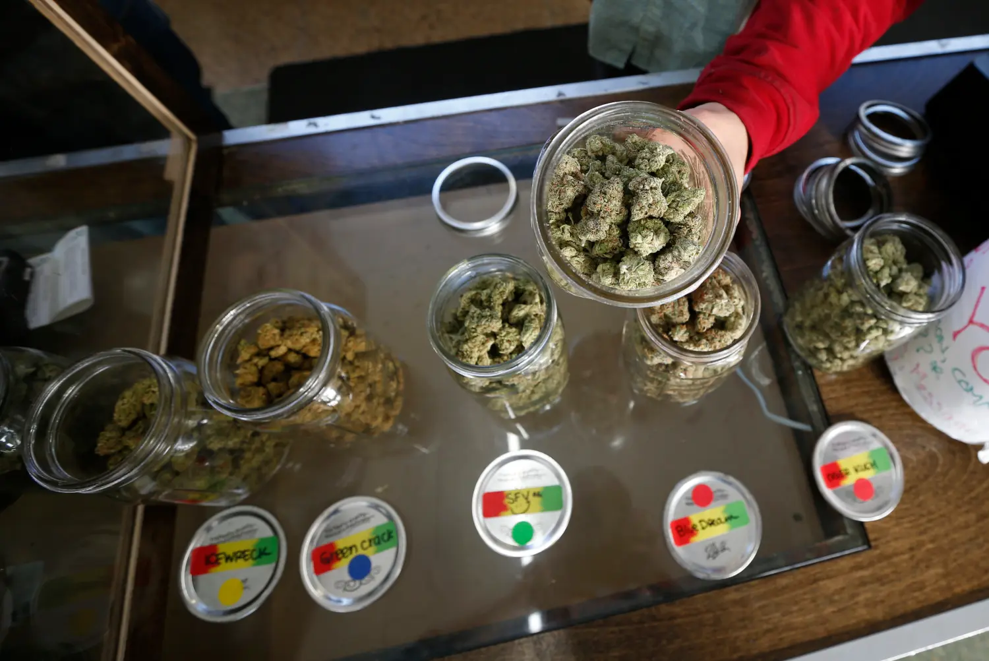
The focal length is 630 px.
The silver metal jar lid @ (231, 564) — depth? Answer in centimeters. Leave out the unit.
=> 39.9
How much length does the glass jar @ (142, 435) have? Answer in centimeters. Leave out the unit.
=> 14.7
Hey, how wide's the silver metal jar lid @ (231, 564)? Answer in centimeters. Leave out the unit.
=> 8.0
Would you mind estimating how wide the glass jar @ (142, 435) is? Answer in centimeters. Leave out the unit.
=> 8.3
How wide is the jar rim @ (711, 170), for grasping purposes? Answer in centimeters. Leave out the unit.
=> 10.1
